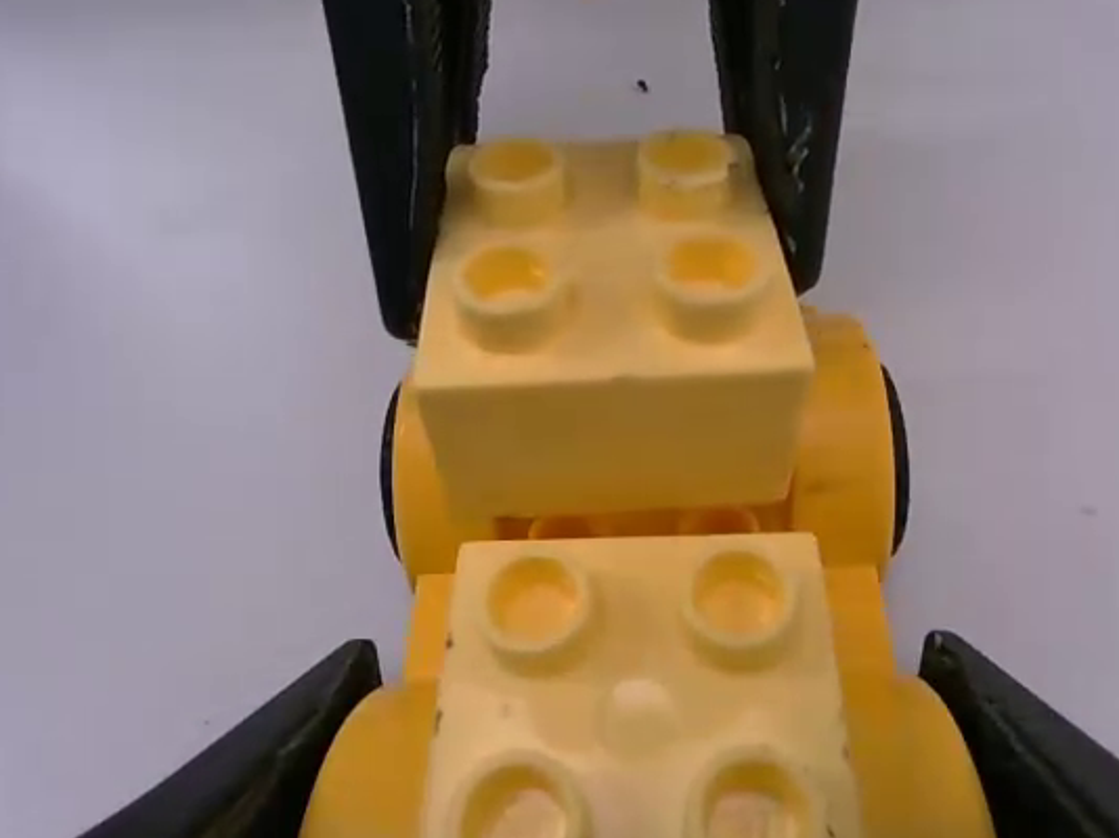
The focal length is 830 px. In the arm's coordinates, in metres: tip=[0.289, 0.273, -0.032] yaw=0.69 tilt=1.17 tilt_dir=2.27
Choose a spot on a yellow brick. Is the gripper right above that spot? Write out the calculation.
Yellow brick: pixel (615, 361)
Spot straight below the gripper: (654, 683)
Offset right in the picture ≈ -0.002 m
Offset up in the picture ≈ 0.012 m
Picture right, in the arm's axes = (cos(yaw), sin(yaw)) = (cos(0.69), sin(0.69)) = (0.771, 0.637)
Picture up, in the arm's axes = (-sin(yaw), cos(yaw)) = (-0.637, 0.771)
Move = offset right · picture right + offset up · picture up = -0.002 · (0.771, 0.637) + 0.012 · (-0.637, 0.771) = (-0.009, 0.008) m
Goal = tip + move = (0.289, 0.273) + (-0.009, 0.008) = (0.280, 0.281) m
Distance to move = √((-0.009)² + 0.008²) = 0.012 m
Lined up (within 0.02 m)? 0.012 < 0.02, so yes
